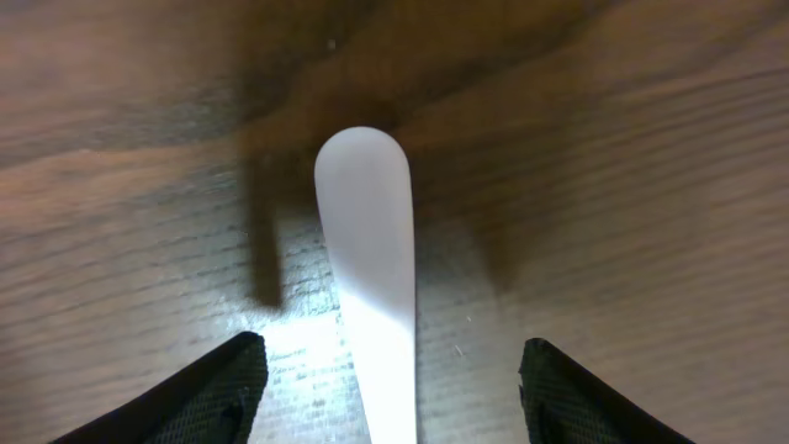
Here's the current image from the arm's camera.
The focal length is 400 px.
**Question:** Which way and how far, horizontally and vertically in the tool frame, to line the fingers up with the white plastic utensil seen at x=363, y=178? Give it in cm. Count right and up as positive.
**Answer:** -0.7, 4.0

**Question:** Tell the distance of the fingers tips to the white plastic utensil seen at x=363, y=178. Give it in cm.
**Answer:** 4.6

